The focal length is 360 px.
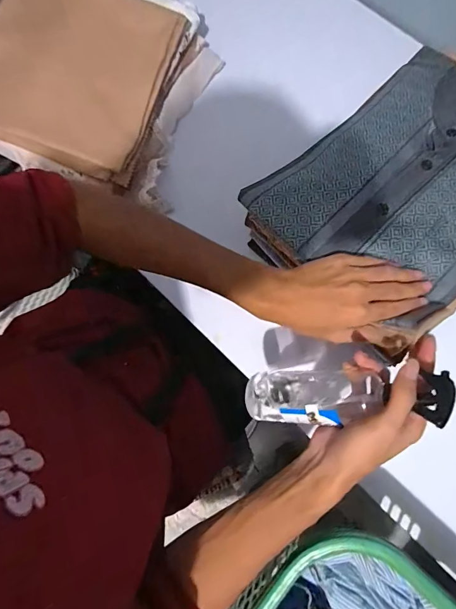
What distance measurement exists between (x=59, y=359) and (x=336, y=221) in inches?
13.75

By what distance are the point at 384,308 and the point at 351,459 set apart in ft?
0.460

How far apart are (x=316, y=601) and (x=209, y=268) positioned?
0.461m

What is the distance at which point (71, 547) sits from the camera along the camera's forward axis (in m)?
0.271

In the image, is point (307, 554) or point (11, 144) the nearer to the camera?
point (307, 554)

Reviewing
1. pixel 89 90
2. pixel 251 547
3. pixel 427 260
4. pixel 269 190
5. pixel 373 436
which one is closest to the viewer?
pixel 373 436

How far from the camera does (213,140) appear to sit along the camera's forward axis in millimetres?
588

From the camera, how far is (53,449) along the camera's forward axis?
0.320 m

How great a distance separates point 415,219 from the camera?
357mm

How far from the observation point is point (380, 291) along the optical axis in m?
0.326

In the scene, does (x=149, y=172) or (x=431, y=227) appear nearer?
(x=431, y=227)

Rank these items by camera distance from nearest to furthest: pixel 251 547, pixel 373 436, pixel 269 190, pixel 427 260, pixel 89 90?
pixel 373 436 → pixel 251 547 → pixel 427 260 → pixel 269 190 → pixel 89 90

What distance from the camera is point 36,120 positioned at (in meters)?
0.542

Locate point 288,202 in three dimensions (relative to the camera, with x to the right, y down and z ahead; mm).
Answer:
(70, -113, 390)

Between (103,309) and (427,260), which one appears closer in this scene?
(427,260)

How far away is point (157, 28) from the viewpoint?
534mm

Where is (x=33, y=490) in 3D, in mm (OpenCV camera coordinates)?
(-119, 117, 246)

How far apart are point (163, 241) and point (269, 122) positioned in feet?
1.119

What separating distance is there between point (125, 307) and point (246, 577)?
0.383 m

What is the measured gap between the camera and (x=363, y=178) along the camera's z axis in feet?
1.227

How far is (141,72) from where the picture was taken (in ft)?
1.751

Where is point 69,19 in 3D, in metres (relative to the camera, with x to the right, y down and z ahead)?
(-0.216, -0.404, 0.550)

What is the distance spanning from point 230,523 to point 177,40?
2.062ft
